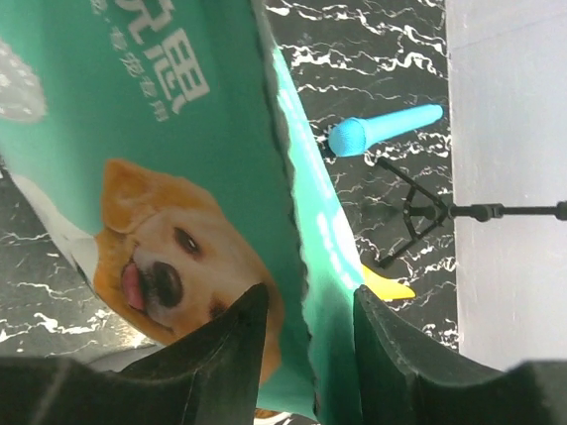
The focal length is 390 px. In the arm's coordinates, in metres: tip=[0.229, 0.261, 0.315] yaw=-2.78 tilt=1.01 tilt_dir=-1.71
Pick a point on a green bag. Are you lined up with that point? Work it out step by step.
Green bag: at (156, 141)
Going straight down, the gripper lands at: (309, 293)
Gap right in the image ≈ -0.053 m
Gap up in the image ≈ 0.053 m
Image right, in the arm's axes = (cos(yaw), sin(yaw)) = (cos(-2.78), sin(-2.78)) = (-0.935, -0.354)
Image up, in the arm's axes = (-sin(yaw), cos(yaw)) = (0.354, -0.935)
Move = gap right · image right + gap up · image up = -0.053 · (-0.935, -0.354) + 0.053 · (0.354, -0.935) = (0.068, -0.031) m
Goal = tip + move = (0.229, 0.261) + (0.068, -0.031) = (0.297, 0.230) m
Distance to move = √(0.068² + (-0.031)²) = 0.075 m
Lined up (within 0.02 m)? 0.075 ≥ 0.02, so no
